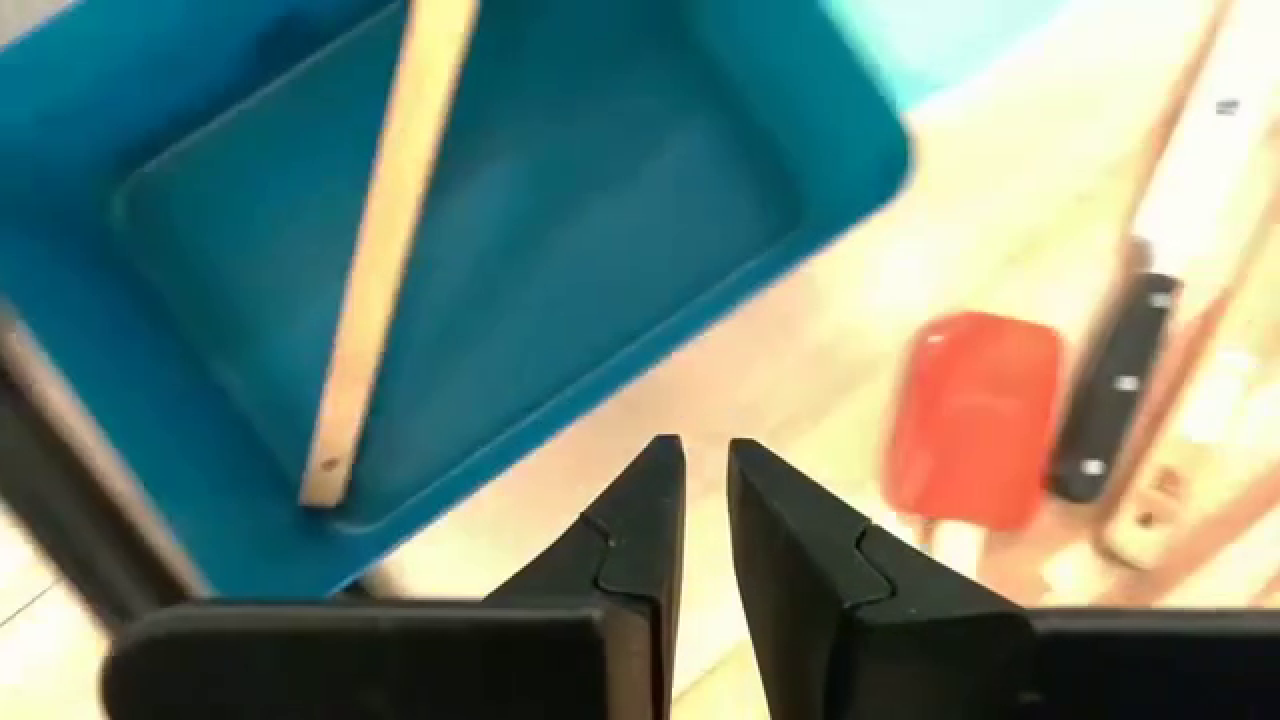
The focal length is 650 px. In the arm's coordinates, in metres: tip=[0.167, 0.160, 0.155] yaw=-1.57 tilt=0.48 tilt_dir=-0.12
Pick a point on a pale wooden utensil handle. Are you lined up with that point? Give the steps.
Pale wooden utensil handle: pixel (411, 111)
Going straight down, the gripper lands at: (648, 463)
Offset right in the image: about -0.079 m
Offset up in the image: about 0.113 m
Image right, in the arm's axes = (cos(yaw), sin(yaw)) = (cos(-1.57), sin(-1.57)) = (0.001, -1.000)
Image up, in the arm's axes = (-sin(yaw), cos(yaw)) = (1.000, 0.001)
Move = offset right * image right + offset up * image up = -0.079 * (0.001, -1.000) + 0.113 * (1.000, 0.001) = (0.113, 0.079) m
New position = tip + move = (0.167, 0.160) + (0.113, 0.079) = (0.280, 0.239) m
Distance to move = sqrt(0.113^2 + 0.079^2) = 0.138 m
Lined up (within 0.02 m)? 0.138 >= 0.02, so no
